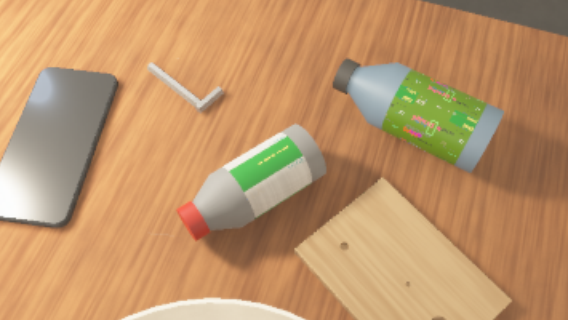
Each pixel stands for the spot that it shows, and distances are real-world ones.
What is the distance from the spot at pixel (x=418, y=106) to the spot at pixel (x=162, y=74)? about 243 millimetres
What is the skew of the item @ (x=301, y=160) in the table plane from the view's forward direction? about 55°
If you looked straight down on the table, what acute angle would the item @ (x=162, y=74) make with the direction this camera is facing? about 48°
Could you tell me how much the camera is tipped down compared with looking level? about 61°
